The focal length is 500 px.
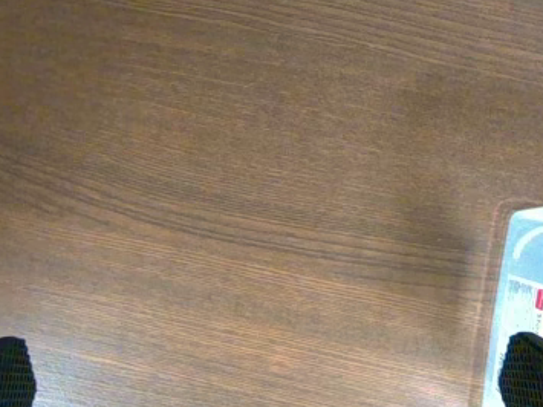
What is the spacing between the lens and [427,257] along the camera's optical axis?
37.3 centimetres

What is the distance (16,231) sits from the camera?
383mm

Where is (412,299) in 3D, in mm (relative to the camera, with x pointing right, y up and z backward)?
(105, -71, -373)

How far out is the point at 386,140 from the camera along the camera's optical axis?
37.5 centimetres

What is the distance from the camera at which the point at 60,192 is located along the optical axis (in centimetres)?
38.2

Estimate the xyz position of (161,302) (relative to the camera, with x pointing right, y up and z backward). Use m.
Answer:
(-0.083, -0.074, -0.378)

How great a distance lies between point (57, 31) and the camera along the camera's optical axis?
1.264ft

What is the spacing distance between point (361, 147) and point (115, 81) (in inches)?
7.75

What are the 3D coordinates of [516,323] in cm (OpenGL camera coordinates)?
(15.9, -7.8, -32.4)

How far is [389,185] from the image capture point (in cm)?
37.5

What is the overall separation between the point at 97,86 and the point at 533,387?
36.9 centimetres

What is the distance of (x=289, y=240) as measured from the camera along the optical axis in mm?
376

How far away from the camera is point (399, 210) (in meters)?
0.374

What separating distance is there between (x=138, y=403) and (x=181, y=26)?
28.9 centimetres

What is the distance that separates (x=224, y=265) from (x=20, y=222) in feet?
0.530

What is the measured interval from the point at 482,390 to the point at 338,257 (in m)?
0.144

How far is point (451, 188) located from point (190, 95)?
0.211 metres

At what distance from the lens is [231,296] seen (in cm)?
37.7
